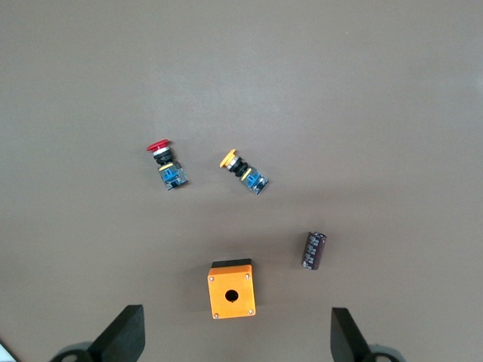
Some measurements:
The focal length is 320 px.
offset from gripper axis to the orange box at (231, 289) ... left by 0.04 m, down by 0.13 m
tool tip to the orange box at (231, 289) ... 0.37 m
